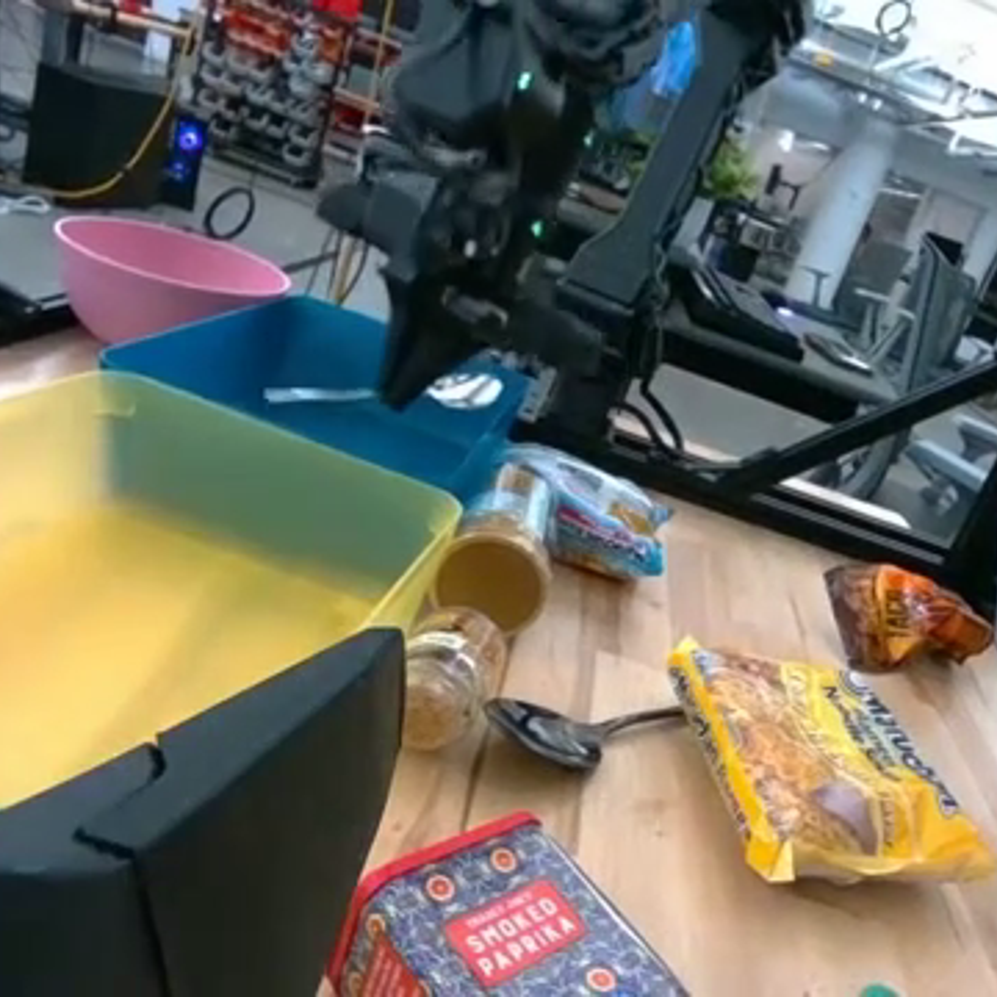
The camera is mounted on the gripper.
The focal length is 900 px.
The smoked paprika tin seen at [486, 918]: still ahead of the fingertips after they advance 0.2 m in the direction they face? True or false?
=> False.
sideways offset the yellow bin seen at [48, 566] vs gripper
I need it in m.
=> 0.261 m to the left to line up with the yellow bin seen at [48, 566].
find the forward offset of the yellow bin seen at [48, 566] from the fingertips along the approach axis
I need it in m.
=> Around 0.253 m forward.
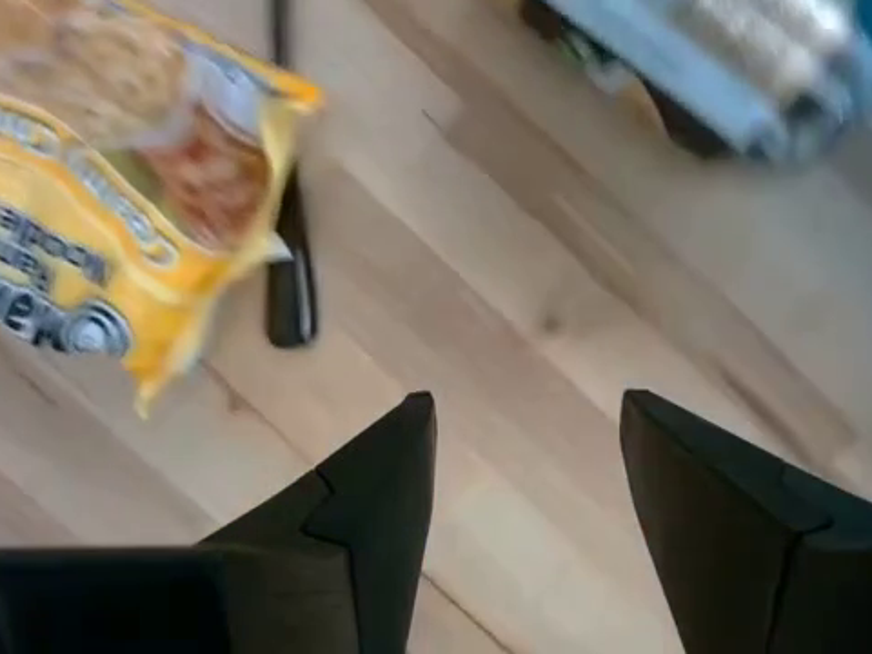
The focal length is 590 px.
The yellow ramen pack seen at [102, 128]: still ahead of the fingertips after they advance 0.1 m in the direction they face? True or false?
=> False.
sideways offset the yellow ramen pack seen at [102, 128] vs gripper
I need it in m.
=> 0.118 m to the left to line up with the yellow ramen pack seen at [102, 128].
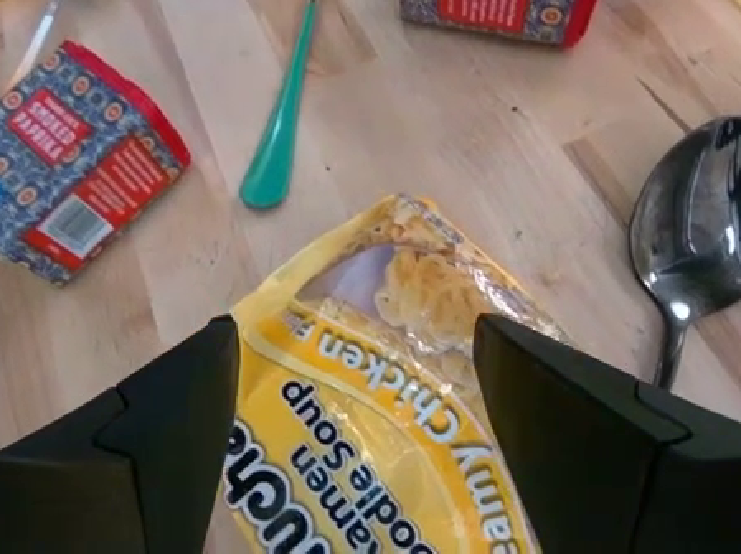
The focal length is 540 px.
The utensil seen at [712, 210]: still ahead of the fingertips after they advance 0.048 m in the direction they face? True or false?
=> True.
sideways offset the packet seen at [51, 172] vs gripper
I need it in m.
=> 0.109 m to the left to line up with the packet seen at [51, 172].
